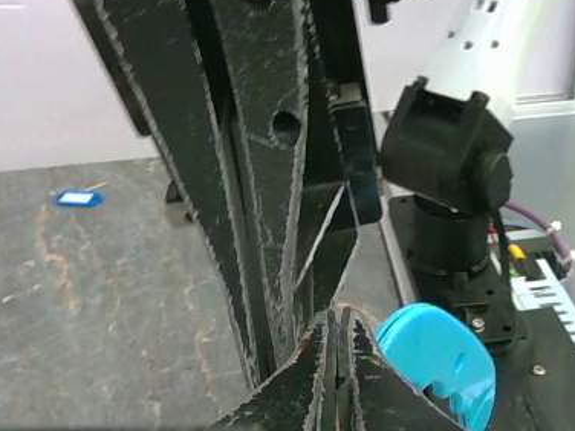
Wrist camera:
So how far is the point at [355, 84] from the point at [419, 118] (cm)? Leave out the unit.
22.8
quick check: the point at [89, 292] or the point at [328, 333] closer to cam?
point at [328, 333]
Say the depth of the point at [514, 248]. Answer in cm. Leave out the unit.
50.7
The point at [419, 118] nearer to the lens than the point at [217, 286]?
yes
Now find how far the point at [514, 248] is from the point at [314, 80]. Answer in cm. Leave out the unit.
39.2
Camera-to-point at [355, 84] range (cm)? Leave out the unit.
19.3
distance from camera to the point at [314, 80] (cm)? Leave out the unit.
17.1
